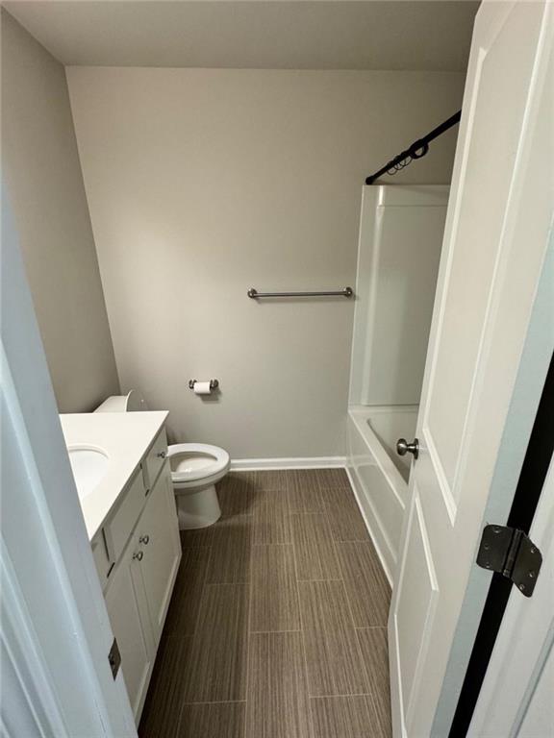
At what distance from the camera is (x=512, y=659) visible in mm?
557

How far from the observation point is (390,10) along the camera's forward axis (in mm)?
1350

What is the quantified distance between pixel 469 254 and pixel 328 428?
189 centimetres

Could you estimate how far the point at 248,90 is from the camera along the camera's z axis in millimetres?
1815

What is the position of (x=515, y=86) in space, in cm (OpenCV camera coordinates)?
(37, -44, 55)

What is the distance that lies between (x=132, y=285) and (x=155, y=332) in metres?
0.31

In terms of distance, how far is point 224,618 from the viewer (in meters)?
1.54

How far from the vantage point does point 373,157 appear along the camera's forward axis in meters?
1.96

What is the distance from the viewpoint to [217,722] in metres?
1.20

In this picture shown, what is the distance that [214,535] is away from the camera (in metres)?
1.98

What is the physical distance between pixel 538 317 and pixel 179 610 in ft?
5.85

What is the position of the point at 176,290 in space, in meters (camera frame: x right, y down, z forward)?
(-0.61, -0.48, 2.13)

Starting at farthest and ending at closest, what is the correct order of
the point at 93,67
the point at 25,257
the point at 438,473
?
the point at 93,67 > the point at 25,257 > the point at 438,473

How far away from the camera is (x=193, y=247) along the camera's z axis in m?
2.06

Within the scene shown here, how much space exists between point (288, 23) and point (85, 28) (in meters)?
0.83

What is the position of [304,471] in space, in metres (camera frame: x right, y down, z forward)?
(0.20, 0.74, 2.55)

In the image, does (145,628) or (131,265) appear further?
(131,265)

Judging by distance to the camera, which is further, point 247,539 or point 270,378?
point 270,378

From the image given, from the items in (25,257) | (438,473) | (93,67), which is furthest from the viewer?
(93,67)

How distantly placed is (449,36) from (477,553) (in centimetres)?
202

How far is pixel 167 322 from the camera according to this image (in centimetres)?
219

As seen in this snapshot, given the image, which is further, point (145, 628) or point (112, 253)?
point (112, 253)

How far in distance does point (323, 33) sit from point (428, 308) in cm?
148
